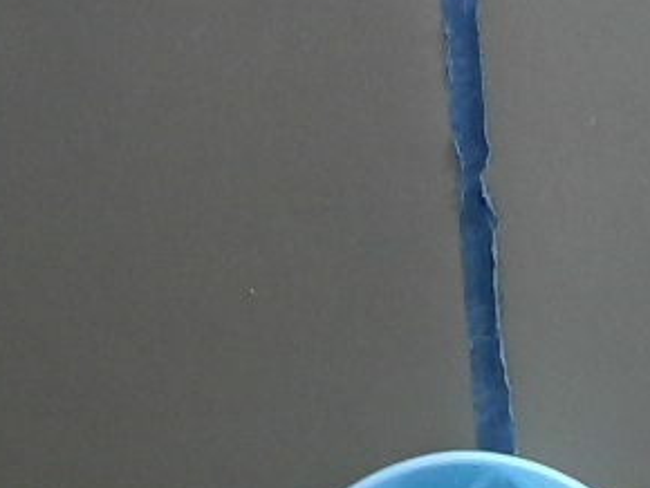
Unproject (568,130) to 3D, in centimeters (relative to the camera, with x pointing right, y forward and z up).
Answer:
(6.4, 26.7, 3.0)

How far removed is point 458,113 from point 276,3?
0.057 meters

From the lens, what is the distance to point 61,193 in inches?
11.03

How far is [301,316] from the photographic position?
271mm

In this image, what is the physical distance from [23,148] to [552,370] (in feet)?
0.495

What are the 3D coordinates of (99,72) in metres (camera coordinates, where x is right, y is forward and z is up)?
(-0.060, 0.281, 0.046)

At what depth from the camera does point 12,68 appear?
0.284 metres

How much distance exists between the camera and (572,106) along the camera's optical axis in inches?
10.52

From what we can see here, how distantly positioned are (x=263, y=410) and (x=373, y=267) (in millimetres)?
46

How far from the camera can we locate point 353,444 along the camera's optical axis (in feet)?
0.880

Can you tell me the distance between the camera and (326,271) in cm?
27.1

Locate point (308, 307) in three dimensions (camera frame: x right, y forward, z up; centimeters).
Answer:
(-0.4, 27.1, -1.6)

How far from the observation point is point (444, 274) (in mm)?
268

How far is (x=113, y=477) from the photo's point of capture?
0.274 m

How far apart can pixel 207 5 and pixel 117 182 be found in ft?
0.174

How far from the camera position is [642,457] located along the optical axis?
0.260m

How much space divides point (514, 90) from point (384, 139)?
0.121 ft

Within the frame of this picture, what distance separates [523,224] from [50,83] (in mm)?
132
